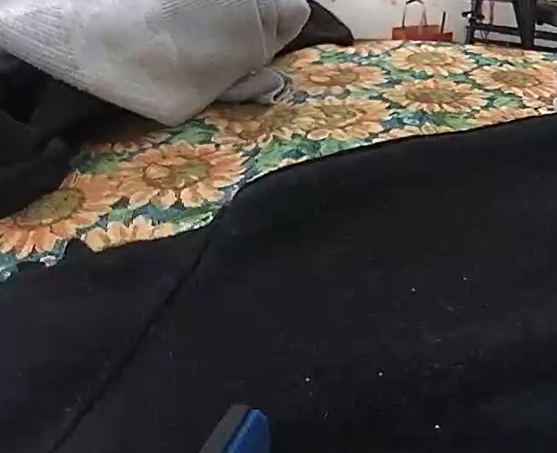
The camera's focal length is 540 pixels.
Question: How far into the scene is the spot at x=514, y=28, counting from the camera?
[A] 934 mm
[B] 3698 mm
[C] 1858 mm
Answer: C

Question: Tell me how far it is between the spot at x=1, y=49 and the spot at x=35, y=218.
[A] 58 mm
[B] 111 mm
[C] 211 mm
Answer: B

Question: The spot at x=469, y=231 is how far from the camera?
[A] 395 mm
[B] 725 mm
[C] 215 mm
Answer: C

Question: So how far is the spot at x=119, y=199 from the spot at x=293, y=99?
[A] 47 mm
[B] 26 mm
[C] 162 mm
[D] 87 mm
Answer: C

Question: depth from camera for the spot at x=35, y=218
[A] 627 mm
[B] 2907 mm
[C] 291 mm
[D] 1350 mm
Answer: C

